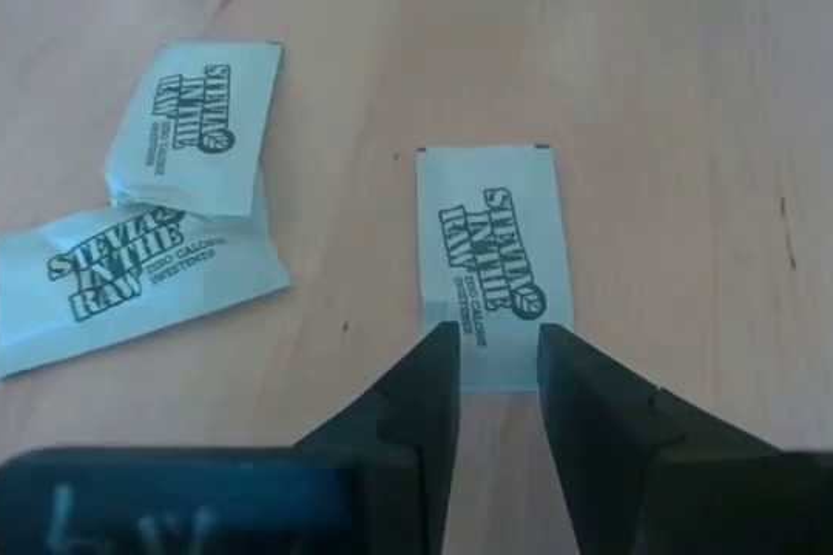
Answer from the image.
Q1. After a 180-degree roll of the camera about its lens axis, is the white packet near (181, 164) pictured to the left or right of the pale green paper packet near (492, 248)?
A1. Right

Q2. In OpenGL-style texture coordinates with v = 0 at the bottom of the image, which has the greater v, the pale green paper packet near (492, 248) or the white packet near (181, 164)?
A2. The white packet

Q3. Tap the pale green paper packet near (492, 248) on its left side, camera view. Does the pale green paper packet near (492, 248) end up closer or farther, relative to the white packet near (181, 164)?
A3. Farther

